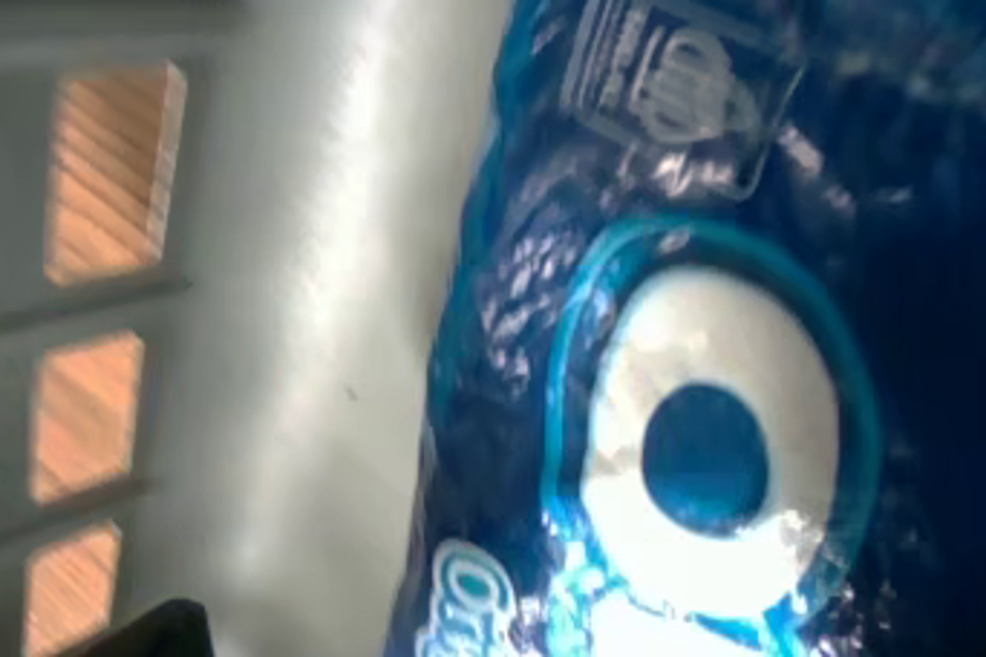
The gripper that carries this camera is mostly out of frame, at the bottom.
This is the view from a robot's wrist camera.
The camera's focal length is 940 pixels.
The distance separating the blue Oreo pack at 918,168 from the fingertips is 6.2 cm.
